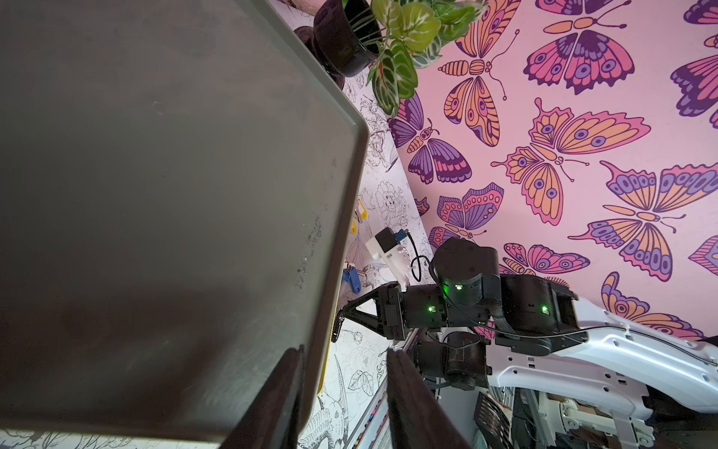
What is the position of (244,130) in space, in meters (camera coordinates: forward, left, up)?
(0.130, 0.054, 0.043)

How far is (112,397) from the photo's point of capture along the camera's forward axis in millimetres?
77

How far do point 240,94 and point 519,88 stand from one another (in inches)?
26.09

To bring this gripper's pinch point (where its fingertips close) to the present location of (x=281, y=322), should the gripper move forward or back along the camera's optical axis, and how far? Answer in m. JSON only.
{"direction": "forward", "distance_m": 0.027}

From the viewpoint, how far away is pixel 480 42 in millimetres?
590

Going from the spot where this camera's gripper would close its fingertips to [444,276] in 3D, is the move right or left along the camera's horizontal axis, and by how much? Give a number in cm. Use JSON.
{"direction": "right", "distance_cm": 10.6}

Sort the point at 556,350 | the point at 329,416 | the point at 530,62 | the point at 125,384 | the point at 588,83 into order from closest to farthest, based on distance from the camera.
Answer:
the point at 125,384
the point at 556,350
the point at 329,416
the point at 588,83
the point at 530,62

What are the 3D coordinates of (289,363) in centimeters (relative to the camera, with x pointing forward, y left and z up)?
(7.8, 1.8, -4.2)

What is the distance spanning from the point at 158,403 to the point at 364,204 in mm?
475

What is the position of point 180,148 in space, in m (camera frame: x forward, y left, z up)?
(0.106, 0.071, 0.028)

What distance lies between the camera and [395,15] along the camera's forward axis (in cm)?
22.8

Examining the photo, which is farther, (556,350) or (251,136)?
(556,350)

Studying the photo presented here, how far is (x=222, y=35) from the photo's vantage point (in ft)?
0.433

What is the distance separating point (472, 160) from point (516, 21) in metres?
0.287

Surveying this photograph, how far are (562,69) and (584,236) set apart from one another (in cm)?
34.6

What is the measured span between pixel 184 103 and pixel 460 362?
554mm

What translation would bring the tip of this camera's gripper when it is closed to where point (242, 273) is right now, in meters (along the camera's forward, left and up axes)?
(0.019, 0.048, 0.028)

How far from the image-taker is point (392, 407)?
0.261ft

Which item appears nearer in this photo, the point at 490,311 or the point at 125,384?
the point at 125,384

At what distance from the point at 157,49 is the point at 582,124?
0.722 m

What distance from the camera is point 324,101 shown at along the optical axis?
7.17 inches

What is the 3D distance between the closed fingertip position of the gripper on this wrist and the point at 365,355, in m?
0.395

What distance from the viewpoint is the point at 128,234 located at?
0.088 m

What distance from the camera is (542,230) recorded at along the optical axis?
61.8 centimetres

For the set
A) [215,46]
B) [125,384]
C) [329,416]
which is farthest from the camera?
[329,416]

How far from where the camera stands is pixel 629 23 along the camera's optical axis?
0.457 meters

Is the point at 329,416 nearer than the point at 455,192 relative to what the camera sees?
Yes
